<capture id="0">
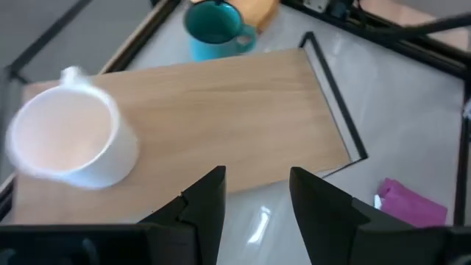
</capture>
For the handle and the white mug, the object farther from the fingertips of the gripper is the handle.
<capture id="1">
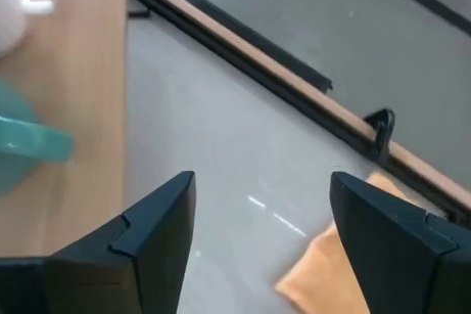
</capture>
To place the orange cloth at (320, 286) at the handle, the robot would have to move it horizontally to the left in the image.
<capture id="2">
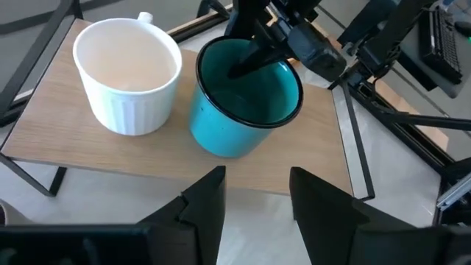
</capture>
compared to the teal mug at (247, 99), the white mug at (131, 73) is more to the left in this shot.
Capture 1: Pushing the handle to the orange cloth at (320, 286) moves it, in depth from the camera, farther
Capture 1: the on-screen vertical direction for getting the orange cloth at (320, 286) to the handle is up
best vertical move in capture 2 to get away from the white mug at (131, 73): down
